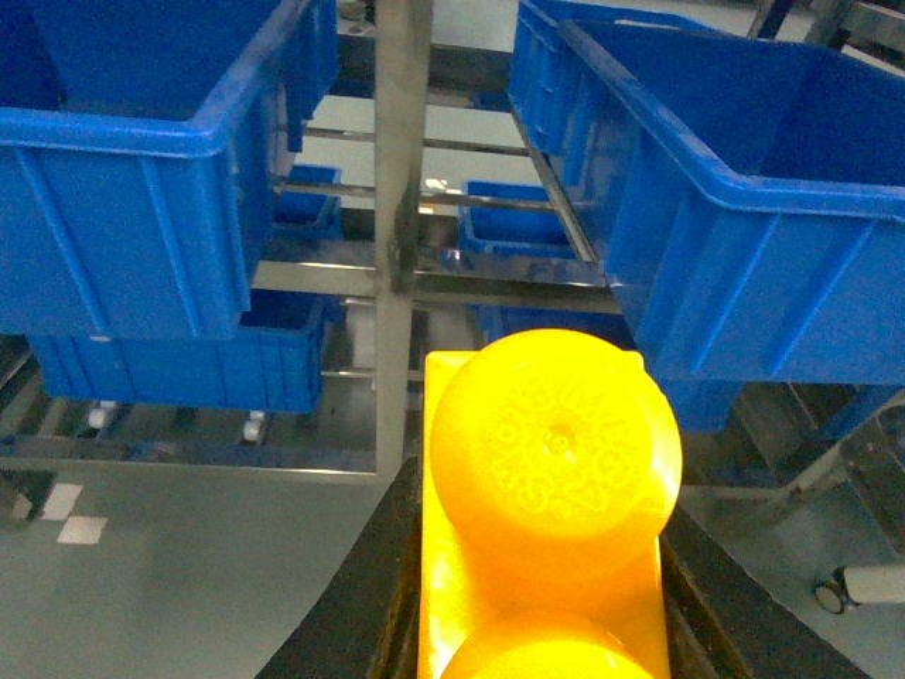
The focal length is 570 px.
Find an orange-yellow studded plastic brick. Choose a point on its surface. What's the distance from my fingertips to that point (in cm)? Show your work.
Where the fingertips would meet: pixel (513, 482), depth ≈ 10.0 cm
Orange-yellow studded plastic brick: pixel (555, 453), depth ≈ 6.5 cm
Ahead = object depth − fingertip depth = 6.5 − 10.0 = -3.5 cm
Right of the fingertips ≈ 0.2 cm
Down from the fingertips ≈ -1.1 cm
Distance = √(ahead² + right² + down²) = √((-3.5)² + 0.2² + (-1.1)²) = 3.7 cm
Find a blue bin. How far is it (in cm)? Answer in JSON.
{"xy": [89, 99], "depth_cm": 73.2}
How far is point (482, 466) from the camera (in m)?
0.065
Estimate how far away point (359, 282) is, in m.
0.551
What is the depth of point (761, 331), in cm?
41.9
